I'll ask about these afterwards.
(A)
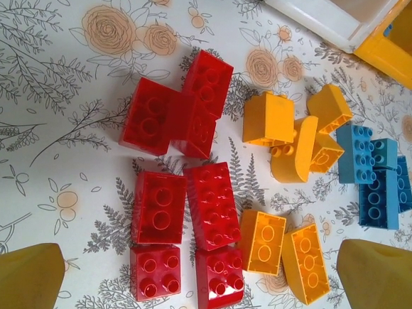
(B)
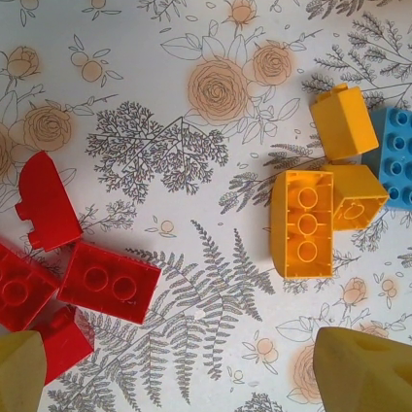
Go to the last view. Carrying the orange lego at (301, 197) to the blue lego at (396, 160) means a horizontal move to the right in the frame.
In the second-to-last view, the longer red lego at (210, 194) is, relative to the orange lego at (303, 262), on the left.
